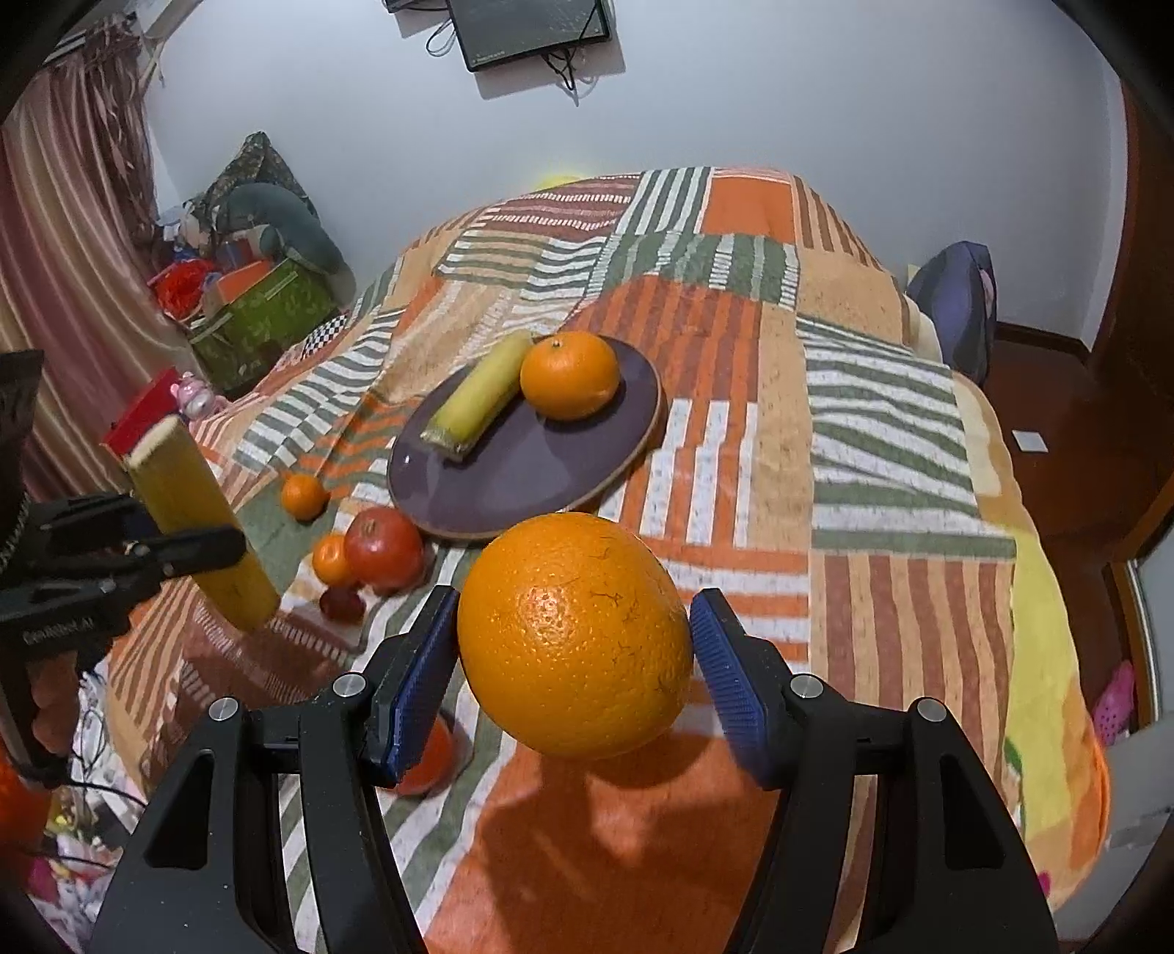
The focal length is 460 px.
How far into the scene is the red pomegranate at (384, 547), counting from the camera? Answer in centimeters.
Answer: 22.3 cm
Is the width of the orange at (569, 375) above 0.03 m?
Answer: yep
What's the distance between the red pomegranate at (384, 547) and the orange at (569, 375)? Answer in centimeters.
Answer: 14.7 cm
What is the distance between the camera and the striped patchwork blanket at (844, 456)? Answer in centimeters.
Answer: 22.2 cm
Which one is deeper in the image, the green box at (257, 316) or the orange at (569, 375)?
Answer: the green box
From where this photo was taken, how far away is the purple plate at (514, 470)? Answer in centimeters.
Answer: 28.3 cm
